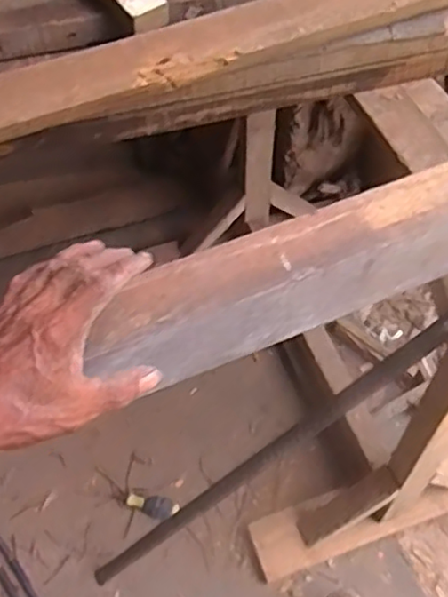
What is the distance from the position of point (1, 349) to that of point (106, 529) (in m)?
0.947

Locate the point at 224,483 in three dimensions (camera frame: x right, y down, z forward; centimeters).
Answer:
(0.1, 29.2, 102.1)

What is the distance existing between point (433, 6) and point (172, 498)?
0.993 meters

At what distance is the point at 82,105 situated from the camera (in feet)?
2.164

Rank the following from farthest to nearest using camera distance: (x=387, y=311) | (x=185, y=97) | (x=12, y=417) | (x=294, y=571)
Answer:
(x=387, y=311), (x=294, y=571), (x=185, y=97), (x=12, y=417)

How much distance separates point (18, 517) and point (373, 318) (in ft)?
2.988

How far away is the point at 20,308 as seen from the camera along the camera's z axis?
0.435 m

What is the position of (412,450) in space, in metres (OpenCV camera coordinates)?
(0.291, 0.234, 0.993)

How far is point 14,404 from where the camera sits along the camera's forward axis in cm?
40.5

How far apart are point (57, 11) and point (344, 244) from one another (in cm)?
48.7

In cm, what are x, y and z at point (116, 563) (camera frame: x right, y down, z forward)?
(-19.7, 48.3, 118.5)

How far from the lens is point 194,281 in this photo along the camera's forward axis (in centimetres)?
51.9

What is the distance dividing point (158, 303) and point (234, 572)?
893 millimetres

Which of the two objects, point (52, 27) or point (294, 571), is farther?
point (294, 571)

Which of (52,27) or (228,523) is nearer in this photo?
(52,27)

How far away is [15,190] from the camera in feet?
5.905

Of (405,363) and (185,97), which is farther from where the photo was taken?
(405,363)

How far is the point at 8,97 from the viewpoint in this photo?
64.4 centimetres

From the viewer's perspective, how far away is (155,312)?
508mm

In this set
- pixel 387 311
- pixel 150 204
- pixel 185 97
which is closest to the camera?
pixel 185 97

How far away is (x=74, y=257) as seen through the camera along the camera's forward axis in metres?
0.468

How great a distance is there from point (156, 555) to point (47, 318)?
0.950m

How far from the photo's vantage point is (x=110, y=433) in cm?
134.2
